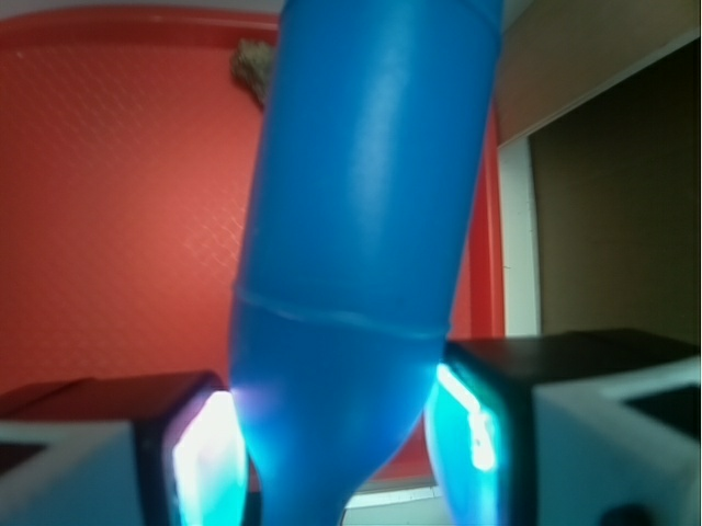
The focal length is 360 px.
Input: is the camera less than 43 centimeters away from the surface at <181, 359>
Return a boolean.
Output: True
